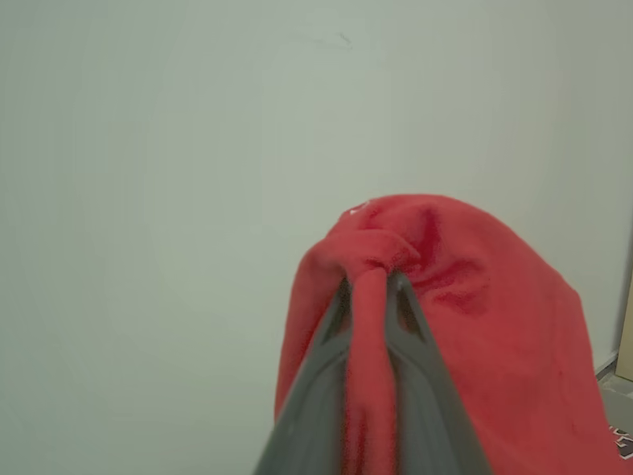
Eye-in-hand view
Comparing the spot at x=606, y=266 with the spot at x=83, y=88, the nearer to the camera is the spot at x=83, y=88.
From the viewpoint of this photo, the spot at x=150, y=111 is 413 mm away.
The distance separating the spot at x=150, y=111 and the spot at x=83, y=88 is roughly 57 mm.
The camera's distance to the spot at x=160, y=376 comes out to 437 mm.
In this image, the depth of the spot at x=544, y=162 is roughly 750 mm.
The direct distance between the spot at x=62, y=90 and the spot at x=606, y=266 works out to 1202 mm.
